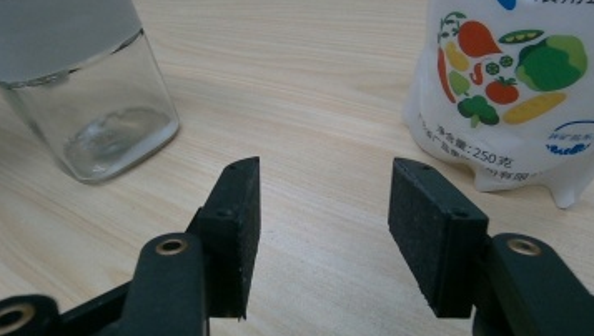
### How far is the pouch at x=526, y=70 from me, looking through this camera?
A: 12.1 centimeters B: 18.0 centimeters C: 8.1 centimeters
A

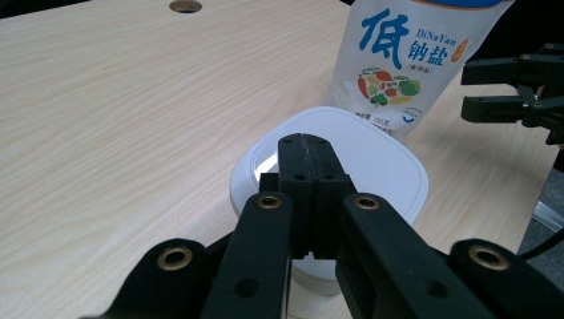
### How far is the spot at x=381, y=40 from me, looking through this camera?
A: 23.2 centimeters B: 10.8 centimeters C: 49.6 centimeters D: 5.0 centimeters
A

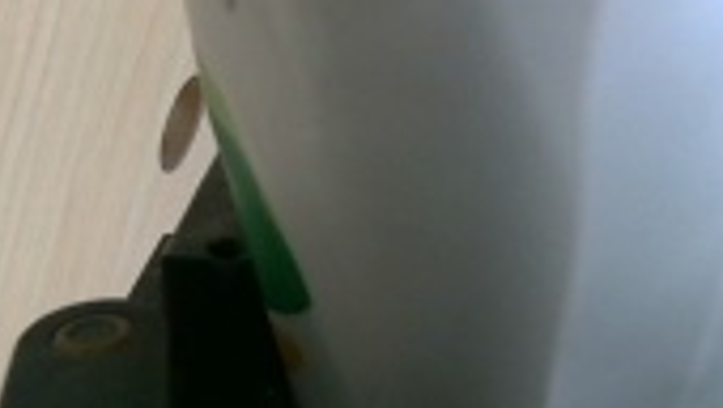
### How far is the spot at x=125, y=146 from me, looking through this camera?
A: 17.9 centimeters B: 83.4 centimeters C: 180.2 centimeters D: 38.6 centimeters
D

